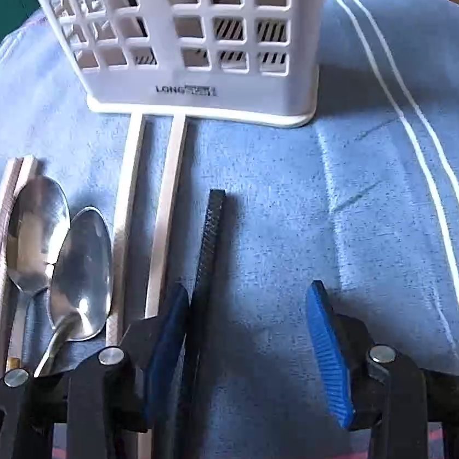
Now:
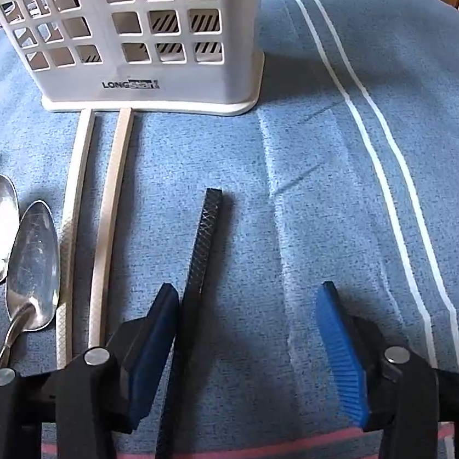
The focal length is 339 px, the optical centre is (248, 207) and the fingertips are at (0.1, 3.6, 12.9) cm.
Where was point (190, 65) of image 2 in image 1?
[251, 75]
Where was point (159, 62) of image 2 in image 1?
[220, 69]
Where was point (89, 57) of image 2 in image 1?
[143, 59]
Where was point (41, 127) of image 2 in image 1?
[87, 128]
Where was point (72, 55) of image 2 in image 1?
[125, 56]
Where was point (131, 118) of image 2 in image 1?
[186, 125]
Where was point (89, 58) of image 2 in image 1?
[143, 60]
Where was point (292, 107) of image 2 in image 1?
[349, 122]
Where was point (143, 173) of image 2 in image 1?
[200, 184]
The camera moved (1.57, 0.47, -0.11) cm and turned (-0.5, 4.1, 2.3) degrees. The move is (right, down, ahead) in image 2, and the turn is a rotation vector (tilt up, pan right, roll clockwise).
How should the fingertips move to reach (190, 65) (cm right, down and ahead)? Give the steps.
Same point in image 1: (251, 75)
Lens distortion: too large to triangulate
Estimated depth ≈ 14.9 cm
Right of the camera ≈ -2.8 cm
Down from the camera ≈ -6.7 cm
Offset = (right, down, depth) − fingertips = (-2.8, -6.7, 14.9) − (0.1, 3.6, 12.9) = (-2.9, -10.3, 2.0) cm
Between the fingers? no
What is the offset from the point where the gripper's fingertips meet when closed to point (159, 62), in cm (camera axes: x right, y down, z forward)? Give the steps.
Same point in image 1: (220, 69)
Lens distortion: too large to triangulate
Estimated depth ≈ 14.7 cm
Right of the camera ≈ -4.2 cm
Down from the camera ≈ -6.9 cm
Offset = (right, down, depth) − fingertips = (-4.2, -6.9, 14.7) − (0.1, 3.6, 12.9) = (-4.3, -10.5, 1.8) cm
Between the fingers? no
